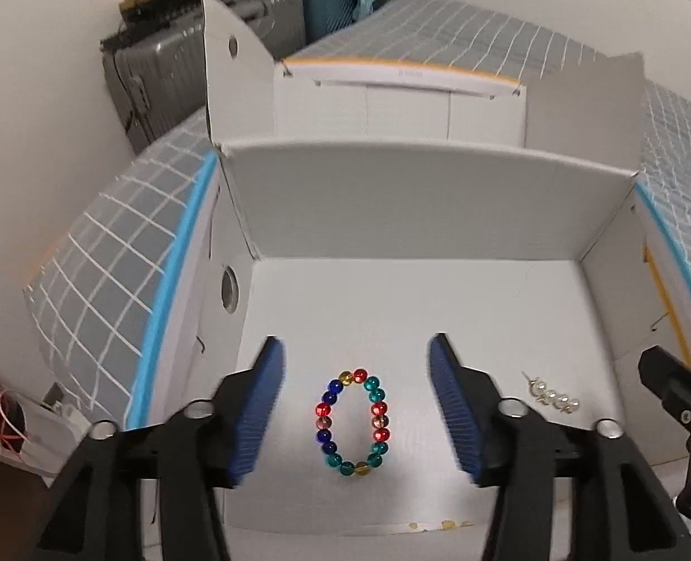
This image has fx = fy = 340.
So is the open white cardboard box at (430, 193) further from the camera than 40 cm, would you say? Return a boolean.
false
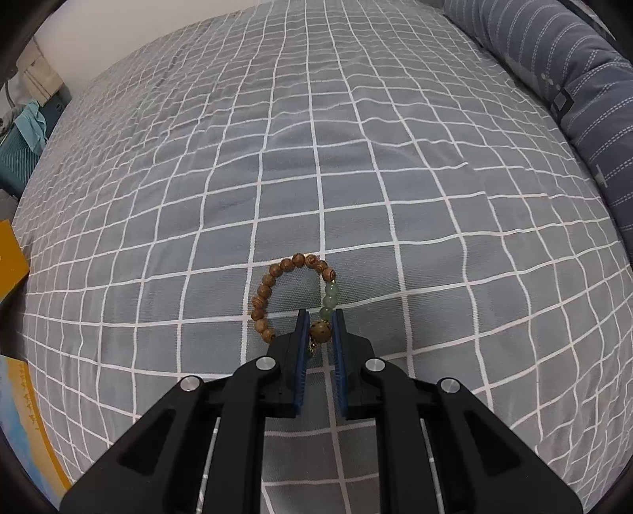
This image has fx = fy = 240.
So is the large speckled brown bead at (320, 331) further from the camera than 9 cm, would you say? Return a boolean.
true
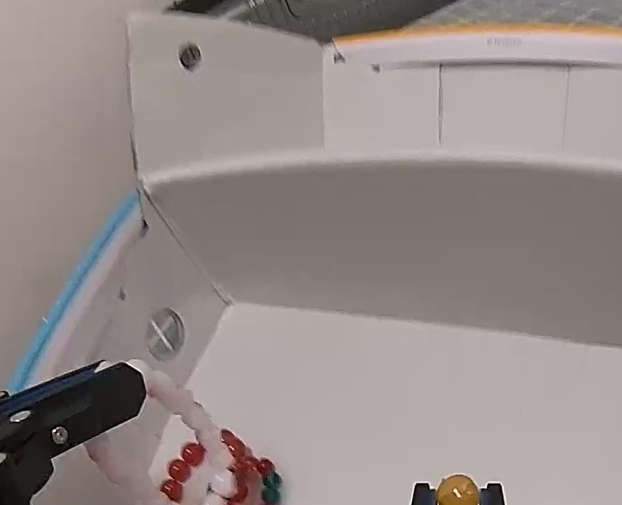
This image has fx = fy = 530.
So is the white box at (509, 43) further from the camera than 58 cm, would you say? Return a boolean.
false
